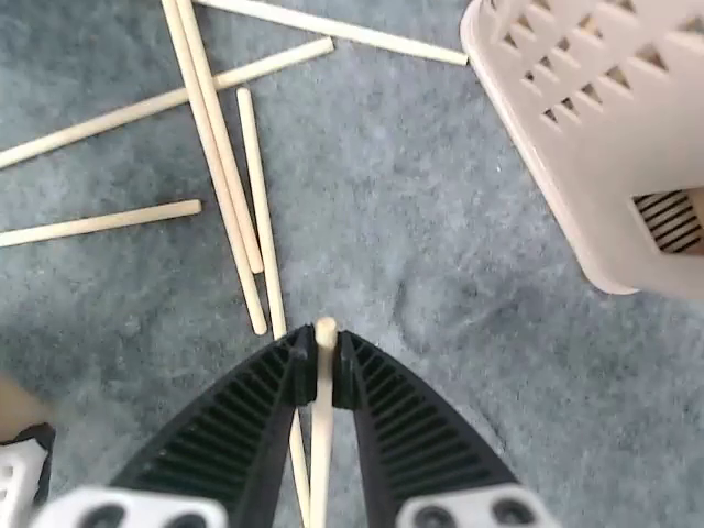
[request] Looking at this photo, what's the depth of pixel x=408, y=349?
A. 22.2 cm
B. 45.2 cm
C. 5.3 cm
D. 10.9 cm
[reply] A
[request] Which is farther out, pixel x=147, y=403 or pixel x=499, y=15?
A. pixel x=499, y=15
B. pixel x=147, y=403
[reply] B
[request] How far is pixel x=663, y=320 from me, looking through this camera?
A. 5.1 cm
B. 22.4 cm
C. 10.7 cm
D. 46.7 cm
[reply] B
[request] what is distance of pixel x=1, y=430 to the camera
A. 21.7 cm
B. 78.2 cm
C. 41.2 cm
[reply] A
